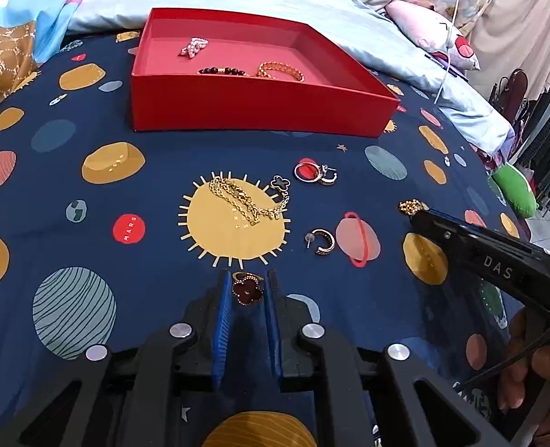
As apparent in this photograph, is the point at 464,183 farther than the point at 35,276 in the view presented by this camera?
Yes

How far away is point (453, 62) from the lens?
0.840m

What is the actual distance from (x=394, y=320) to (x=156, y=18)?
1.397ft

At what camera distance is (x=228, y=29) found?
328 mm

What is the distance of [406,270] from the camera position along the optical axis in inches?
7.14

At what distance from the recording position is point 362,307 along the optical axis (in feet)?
0.510

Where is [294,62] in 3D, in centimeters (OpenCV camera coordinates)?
(3.3, -22.4, 34.4)

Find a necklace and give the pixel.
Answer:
[246,197]

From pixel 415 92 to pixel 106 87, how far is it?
537mm

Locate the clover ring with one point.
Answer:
(246, 290)

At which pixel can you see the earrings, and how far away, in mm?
(330, 181), 208 mm

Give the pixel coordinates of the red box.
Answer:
[246, 111]

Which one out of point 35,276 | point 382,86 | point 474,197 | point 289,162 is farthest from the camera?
point 474,197

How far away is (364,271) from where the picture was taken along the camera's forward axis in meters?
0.171

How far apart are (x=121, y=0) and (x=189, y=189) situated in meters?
0.427

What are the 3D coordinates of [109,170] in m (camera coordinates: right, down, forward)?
(-0.108, -0.034, 0.158)

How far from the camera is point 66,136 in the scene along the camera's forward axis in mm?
164

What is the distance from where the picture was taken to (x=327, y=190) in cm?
20.4

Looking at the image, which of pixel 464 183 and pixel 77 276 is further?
pixel 464 183

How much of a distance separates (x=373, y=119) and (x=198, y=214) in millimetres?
193

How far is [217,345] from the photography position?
2.79 inches
